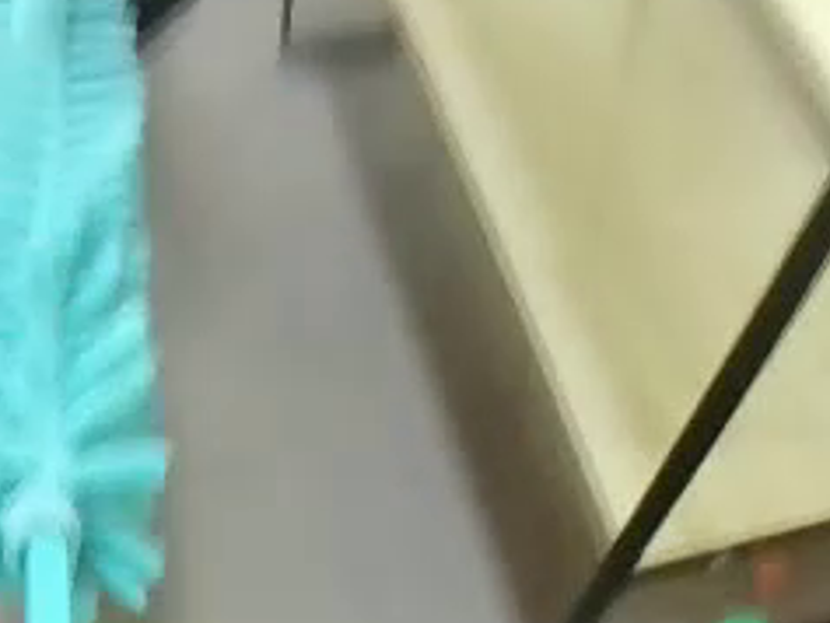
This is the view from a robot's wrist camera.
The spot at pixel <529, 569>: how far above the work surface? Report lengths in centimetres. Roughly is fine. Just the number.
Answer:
0
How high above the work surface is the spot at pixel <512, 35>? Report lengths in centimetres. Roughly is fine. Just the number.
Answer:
16
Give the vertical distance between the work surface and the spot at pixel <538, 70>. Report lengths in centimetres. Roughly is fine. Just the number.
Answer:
16
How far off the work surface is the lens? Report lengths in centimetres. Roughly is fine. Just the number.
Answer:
51
